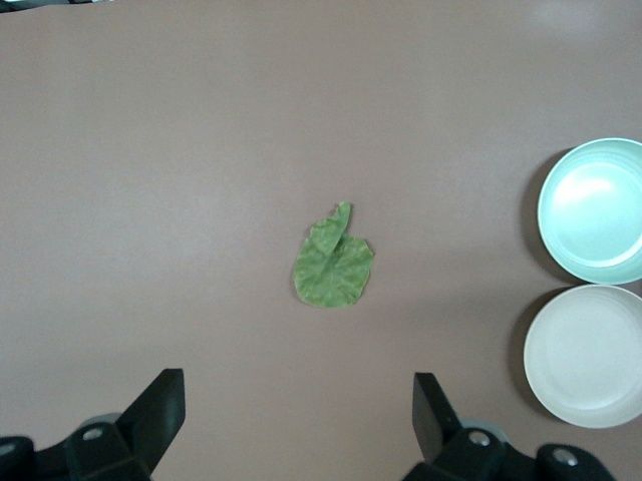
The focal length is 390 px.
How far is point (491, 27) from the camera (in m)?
0.54
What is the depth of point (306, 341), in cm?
55.1
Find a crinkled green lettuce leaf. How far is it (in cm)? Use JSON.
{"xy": [333, 265], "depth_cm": 54.5}
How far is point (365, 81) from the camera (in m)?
0.54
